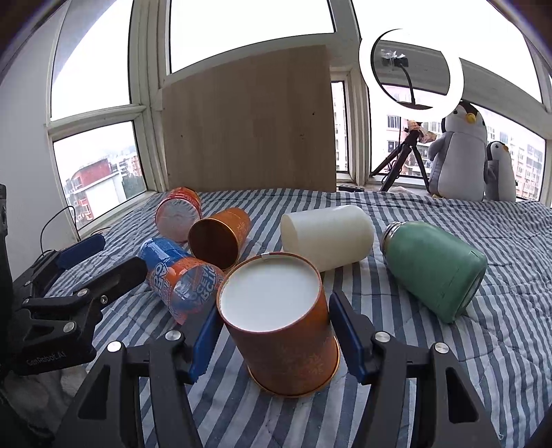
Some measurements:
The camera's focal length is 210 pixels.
Find the depth of the surface at 190,209. I need it in cm. -> 33.6 centimetres
If I'm looking through this camera, how far away is the surface at 206,160 in cm? -> 59.0 centimetres
Measure how much further back the surface at 163,319 is relative to the surface at 292,364. I need it in cm. -> 10.0 centimetres
Estimate how far from the lens the surface at 116,117 is. I need it in cm. -> 50.0 centimetres
Guess how far the surface at 326,173 is from the lens. I need it in cm. -> 50.3 centimetres
I'd like the distance from the camera to the surface at 251,323. I need it in cm. -> 8.4 centimetres
